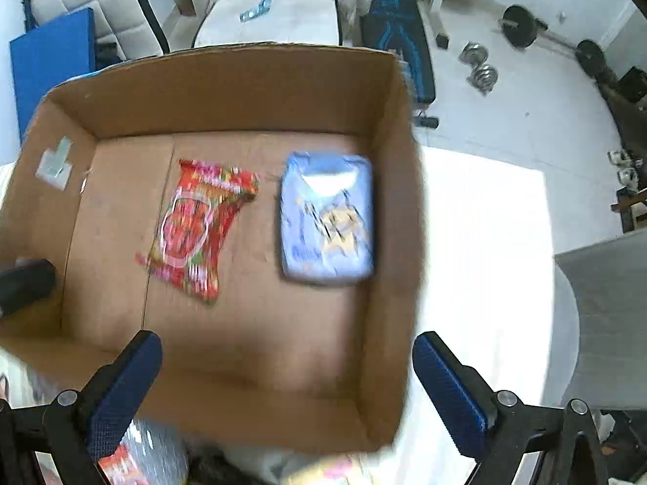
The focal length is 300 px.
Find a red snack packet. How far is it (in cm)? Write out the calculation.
Position in the image: (211, 194)
Edge pixels: (174, 284), (220, 165)
Apparent size = sqrt((220 - 174)**2 + (284 - 165)**2) = 128 px
True size ~ 10.6 cm
Depth = focal length * true size / apparent size = 300 * 10.6 / 128 = 24.8 cm
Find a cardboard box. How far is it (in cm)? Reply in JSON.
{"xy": [282, 363], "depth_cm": 23.8}
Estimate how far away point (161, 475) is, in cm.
19.8
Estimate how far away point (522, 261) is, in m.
0.239
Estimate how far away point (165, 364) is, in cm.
24.5
